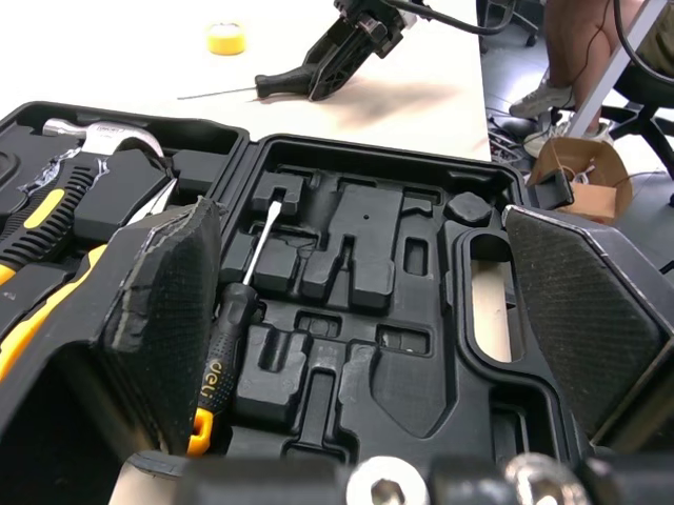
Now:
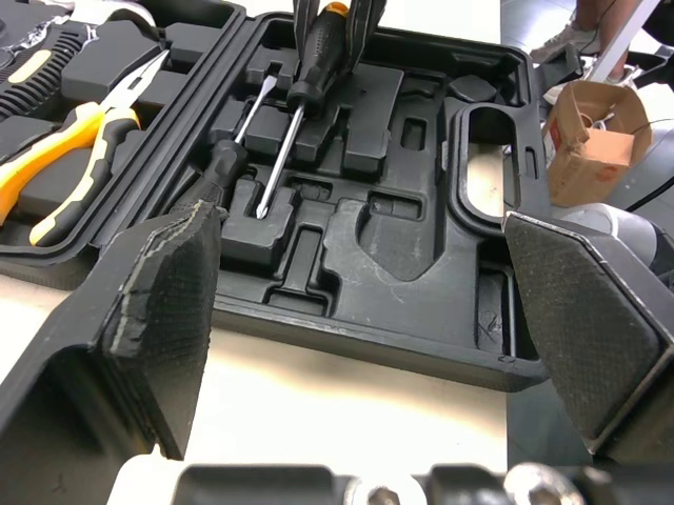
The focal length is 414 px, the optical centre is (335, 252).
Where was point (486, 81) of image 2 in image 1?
[481, 198]
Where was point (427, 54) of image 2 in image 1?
[423, 172]
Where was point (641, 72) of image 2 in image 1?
[616, 124]
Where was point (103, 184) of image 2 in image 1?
hidden
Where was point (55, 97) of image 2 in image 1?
[67, 236]
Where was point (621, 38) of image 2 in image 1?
[595, 96]
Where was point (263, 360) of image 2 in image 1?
out of view
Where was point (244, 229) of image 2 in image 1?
[260, 386]
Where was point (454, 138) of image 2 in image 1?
[457, 269]
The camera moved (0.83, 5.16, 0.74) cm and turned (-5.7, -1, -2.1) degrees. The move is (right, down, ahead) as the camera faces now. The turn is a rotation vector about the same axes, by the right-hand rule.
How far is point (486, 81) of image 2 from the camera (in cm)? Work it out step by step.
In image 1: (481, 198)
Lens distortion: small
With the camera's turn undone = (481, 198) rotated by (5.7, 1, 2.1) degrees = (495, 161)
Shift in y = 161 - 81 = 80 px
Pixels from centre = 161 - 252 = -91 px
Depth = (focal length · move down - pixels from centre · move ahead) / shift = (414 · 5.16 - (-91) · 0.74) / 80 = (2136.24 - (-67.34)) / 80 = 2203.58 / 80 = 27.5 cm
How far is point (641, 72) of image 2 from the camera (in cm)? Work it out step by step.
In image 1: (616, 124)
Lens distortion: too large to triangulate
Depth by eye ≈ 133.4 cm
